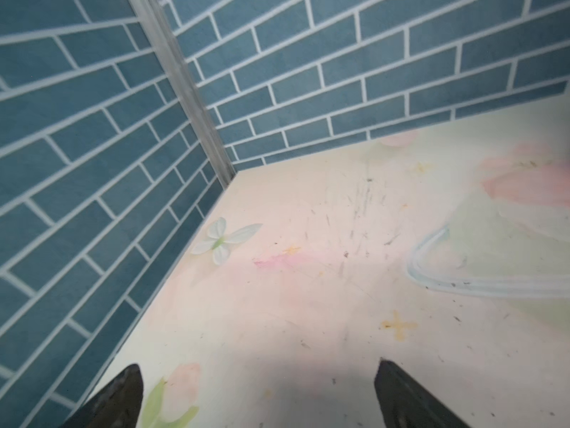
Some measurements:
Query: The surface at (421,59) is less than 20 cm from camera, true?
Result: No
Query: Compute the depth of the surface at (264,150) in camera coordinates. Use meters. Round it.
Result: Maybe 0.55 m.
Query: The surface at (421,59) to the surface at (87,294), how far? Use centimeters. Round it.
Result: Around 57 cm, point to point.
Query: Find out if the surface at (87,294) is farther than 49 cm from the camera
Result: No
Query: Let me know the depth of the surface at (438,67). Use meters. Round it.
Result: Roughly 0.40 m.
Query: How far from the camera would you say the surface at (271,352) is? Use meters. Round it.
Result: Approximately 0.21 m.
